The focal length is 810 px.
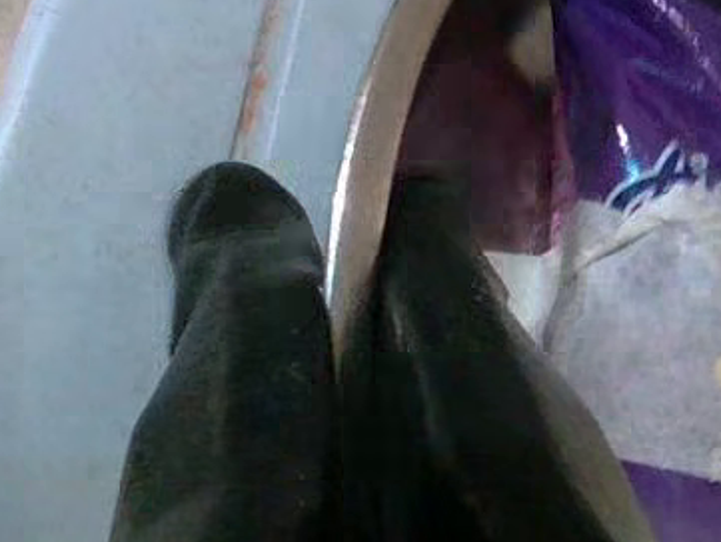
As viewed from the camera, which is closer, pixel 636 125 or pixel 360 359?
pixel 360 359

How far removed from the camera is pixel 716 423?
10.3 cm

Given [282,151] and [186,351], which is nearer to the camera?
[186,351]

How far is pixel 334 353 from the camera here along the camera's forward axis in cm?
7.2

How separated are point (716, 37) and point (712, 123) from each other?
0.049 ft

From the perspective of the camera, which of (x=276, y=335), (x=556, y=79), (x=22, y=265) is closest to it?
(x=276, y=335)

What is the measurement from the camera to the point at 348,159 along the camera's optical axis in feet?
0.276

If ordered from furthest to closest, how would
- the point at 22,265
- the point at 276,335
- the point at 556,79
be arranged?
the point at 556,79 → the point at 22,265 → the point at 276,335

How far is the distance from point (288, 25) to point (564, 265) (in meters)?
0.051

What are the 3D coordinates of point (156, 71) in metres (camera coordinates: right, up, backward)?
(-0.027, 0.027, -0.105)

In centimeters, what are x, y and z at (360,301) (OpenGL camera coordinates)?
(0.0, -0.3, -7.8)

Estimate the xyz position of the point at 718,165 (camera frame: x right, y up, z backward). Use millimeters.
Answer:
(47, 14, -110)

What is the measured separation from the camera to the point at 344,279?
78 millimetres

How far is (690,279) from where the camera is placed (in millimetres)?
108

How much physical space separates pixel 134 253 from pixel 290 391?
42mm

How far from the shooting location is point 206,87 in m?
0.108

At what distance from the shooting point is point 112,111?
0.335 feet

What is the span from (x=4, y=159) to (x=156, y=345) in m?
0.030

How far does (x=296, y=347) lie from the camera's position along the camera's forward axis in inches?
2.63

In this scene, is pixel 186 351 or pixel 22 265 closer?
pixel 186 351

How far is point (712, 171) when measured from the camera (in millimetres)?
110

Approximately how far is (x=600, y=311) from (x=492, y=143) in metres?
0.027

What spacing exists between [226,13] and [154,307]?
0.146 feet
